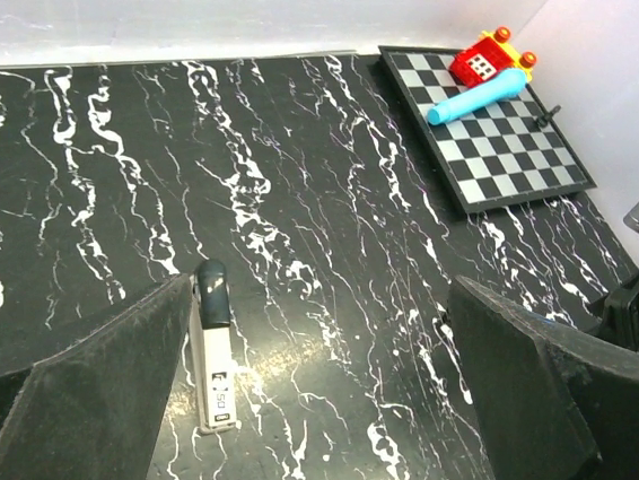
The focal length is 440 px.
At what distance from the camera does the spot at pixel x=250, y=138 appear? Answer in a sentence.
The photo places the spot at pixel x=250, y=138 at a depth of 562mm.
Find the depth of the spot at pixel x=24, y=79. Answer in a sentence.
The spot at pixel x=24, y=79 is at a depth of 488mm.
What depth does the camera see the spot at pixel x=329, y=108 at? Answer in a sentence.
Measured from the camera, the spot at pixel x=329, y=108 is 636mm away.
What's the camera depth reading for the spot at pixel x=369, y=469? Answer in a sentence.
The spot at pixel x=369, y=469 lies at roughly 434mm from the camera.
Which lies at the greater depth: the spot at pixel x=597, y=19 or the spot at pixel x=19, y=127? Answer in a sentence.
Between the spot at pixel x=597, y=19 and the spot at pixel x=19, y=127, the greater distance from the camera belongs to the spot at pixel x=597, y=19.
depth from camera for the spot at pixel x=441, y=434
Answer in a sentence.
The camera is separated from the spot at pixel x=441, y=434 by 477mm.
